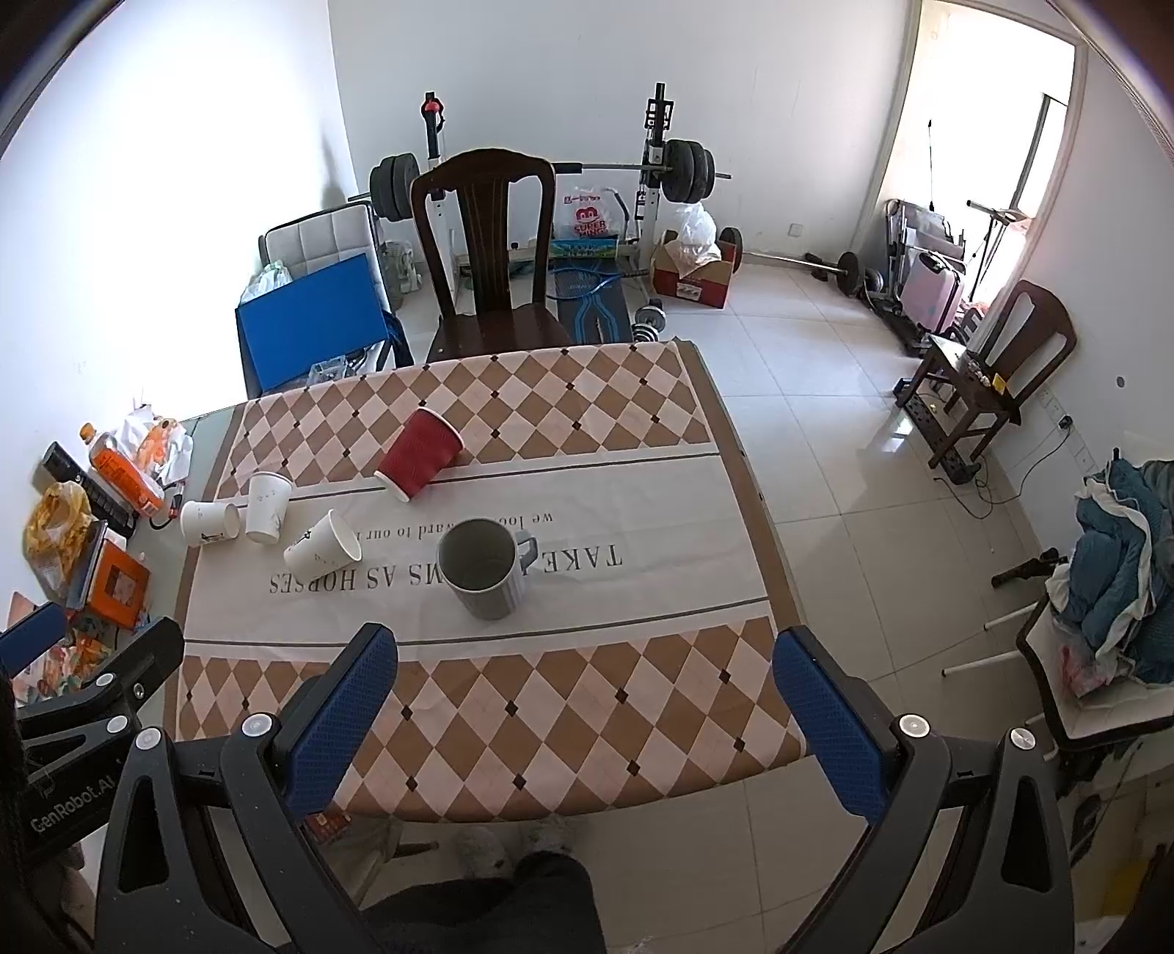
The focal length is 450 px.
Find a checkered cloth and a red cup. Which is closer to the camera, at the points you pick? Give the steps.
Checkered cloth: at (621, 723), depth: about 44.6 cm
Red cup: at (430, 442), depth: about 56.5 cm
Compare the depths: 44.6 < 56.5
Closer to the camera: checkered cloth
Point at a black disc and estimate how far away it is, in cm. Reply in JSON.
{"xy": [679, 157], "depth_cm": 152.5}
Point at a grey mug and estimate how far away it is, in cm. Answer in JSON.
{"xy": [483, 558], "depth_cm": 49.8}
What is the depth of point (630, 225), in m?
2.05
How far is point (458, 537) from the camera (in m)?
0.47
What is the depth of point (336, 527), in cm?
50.3
